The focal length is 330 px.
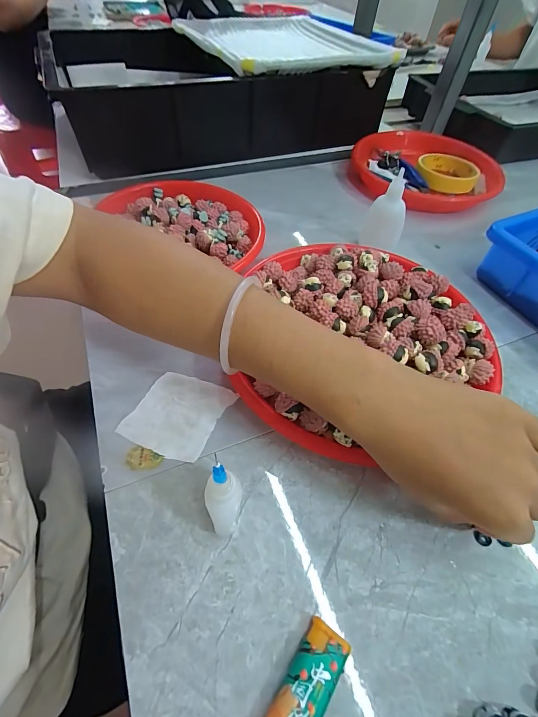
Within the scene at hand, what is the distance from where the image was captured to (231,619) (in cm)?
18.6

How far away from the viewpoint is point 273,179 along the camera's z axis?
50.0 centimetres

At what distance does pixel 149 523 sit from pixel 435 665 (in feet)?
0.60

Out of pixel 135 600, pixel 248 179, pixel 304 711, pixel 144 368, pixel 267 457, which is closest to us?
pixel 304 711

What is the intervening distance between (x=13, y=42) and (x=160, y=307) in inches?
56.84

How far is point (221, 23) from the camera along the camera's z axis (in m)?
0.61

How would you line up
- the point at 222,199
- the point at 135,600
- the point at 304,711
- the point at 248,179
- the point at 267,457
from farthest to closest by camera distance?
the point at 248,179 → the point at 222,199 → the point at 267,457 → the point at 135,600 → the point at 304,711

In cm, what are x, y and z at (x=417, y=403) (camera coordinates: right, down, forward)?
(7.6, 2.3, 16.6)

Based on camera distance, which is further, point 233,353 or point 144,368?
point 144,368

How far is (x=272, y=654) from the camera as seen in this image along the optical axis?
178 mm

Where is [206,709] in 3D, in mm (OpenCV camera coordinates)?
(-31, 178, 165)

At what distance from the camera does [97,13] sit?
1.26 meters

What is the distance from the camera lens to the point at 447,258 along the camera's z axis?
40.2 cm

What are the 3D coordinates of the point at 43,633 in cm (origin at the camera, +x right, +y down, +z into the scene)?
(-19.0, 23.2, 27.5)

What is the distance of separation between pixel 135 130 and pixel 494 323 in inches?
19.56

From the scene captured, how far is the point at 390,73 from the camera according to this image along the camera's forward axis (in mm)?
497

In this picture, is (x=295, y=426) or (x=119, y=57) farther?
(x=119, y=57)

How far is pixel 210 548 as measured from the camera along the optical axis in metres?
0.21

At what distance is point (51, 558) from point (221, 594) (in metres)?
0.21

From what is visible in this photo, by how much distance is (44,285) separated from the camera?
19.7 centimetres

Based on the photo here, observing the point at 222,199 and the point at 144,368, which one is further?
the point at 222,199

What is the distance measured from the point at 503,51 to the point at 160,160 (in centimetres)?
141.8

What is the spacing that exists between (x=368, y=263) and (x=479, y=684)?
0.30m
